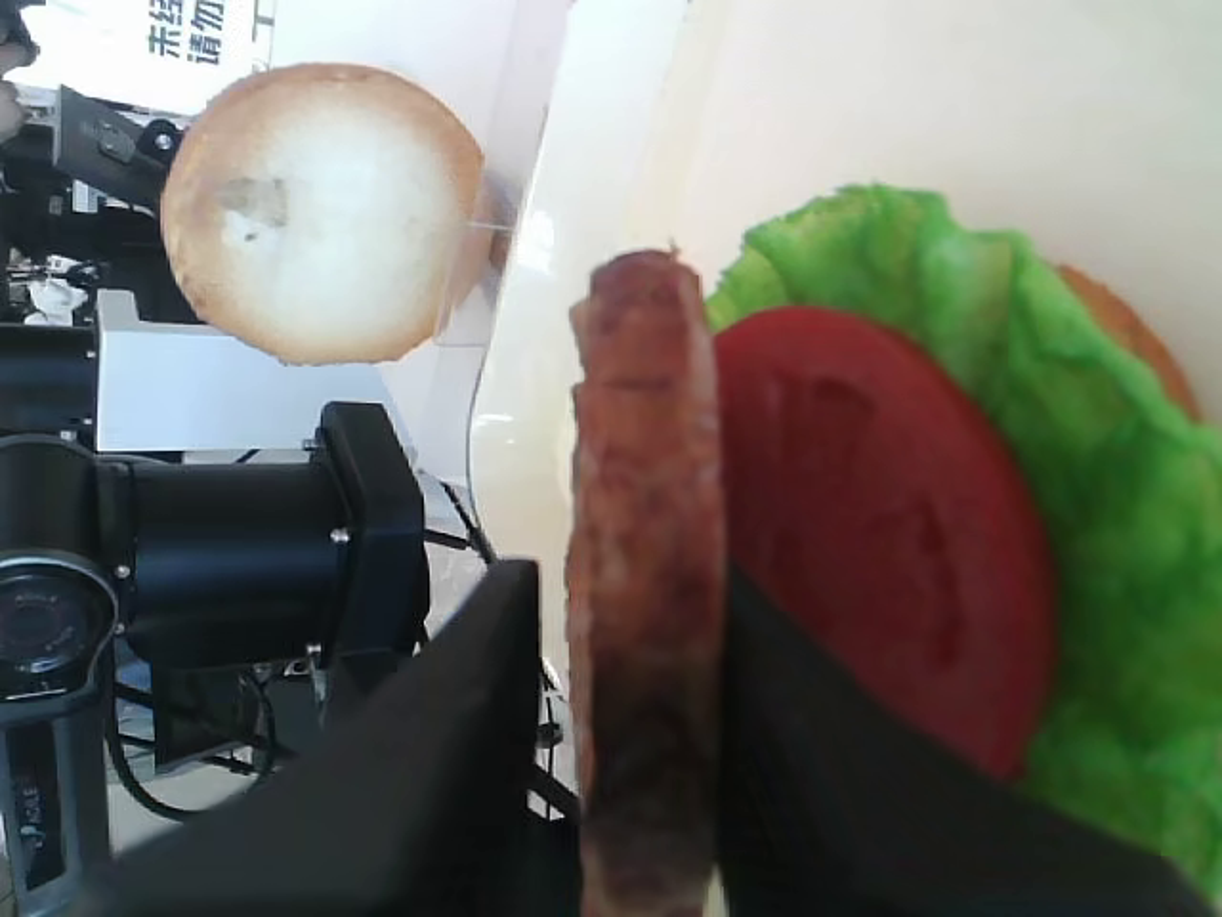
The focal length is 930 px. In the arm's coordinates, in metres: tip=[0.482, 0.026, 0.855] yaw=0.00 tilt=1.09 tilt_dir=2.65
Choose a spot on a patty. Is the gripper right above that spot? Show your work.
Patty: pixel (648, 633)
Going straight down, the gripper lands at: (813, 603)
Offset right in the image ≈ 0.023 m (measured parallel to the ground, though from here the point appears left of the landing spot)
Offset up in the image ≈ 0.002 m
Image right, in the arm's axes = (cos(yaw), sin(yaw)) = (cos(0.00), sin(0.00)) = (1.000, 0.000)
Image up, in the arm's axes = (-sin(yaw), cos(yaw)) = (0.000, 1.000)
Move = offset right × image right + offset up × image up = 0.023 × (1.000, 0.000) + 0.002 × (0.000, 1.000) = (0.023, 0.002) m
Target = tip + move = (0.482, 0.026) + (0.023, 0.002) = (0.505, 0.028) m
Length of the move = √(0.023² + 0.002²) = 0.023 m
Lined up (within 0.02 m)? 0.023 ≥ 0.02, so no
